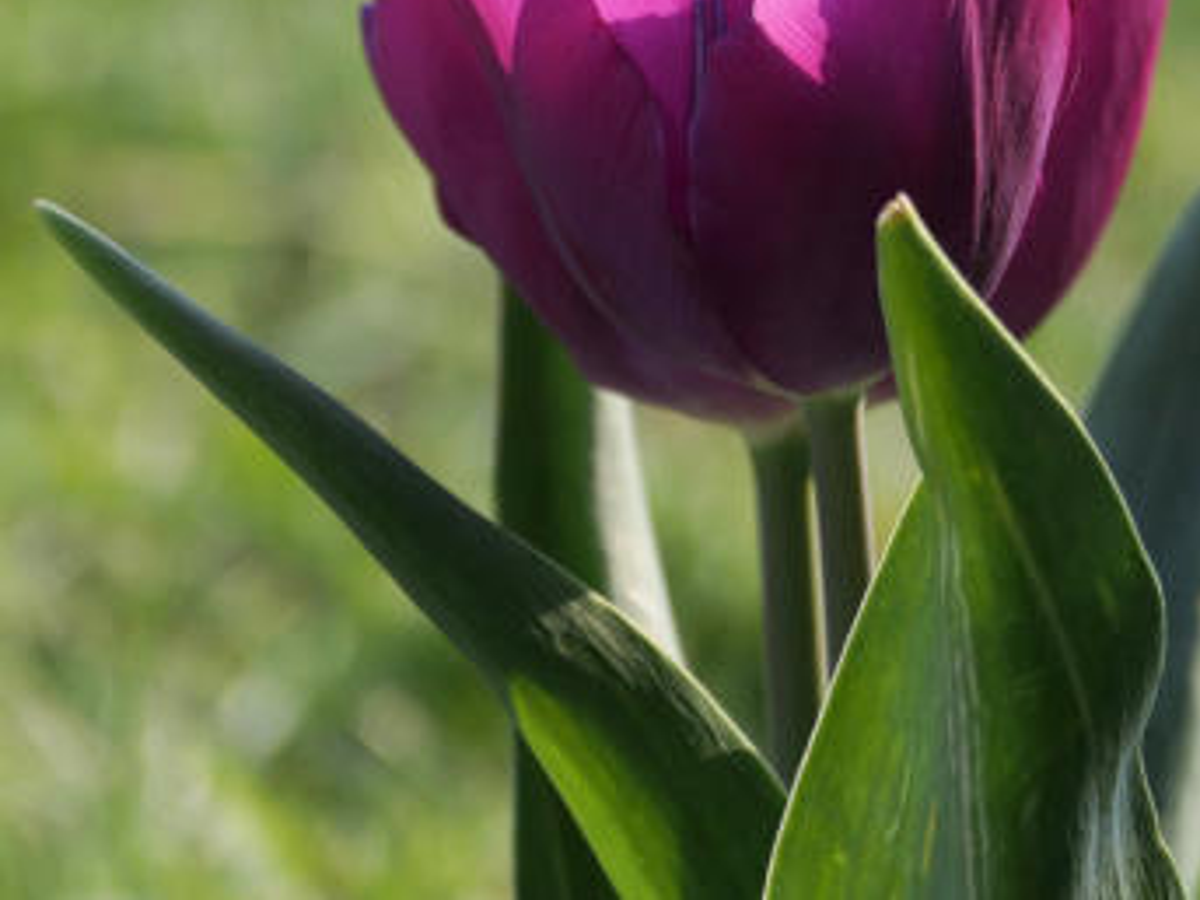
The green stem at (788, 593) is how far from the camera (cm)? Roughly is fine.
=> 35cm
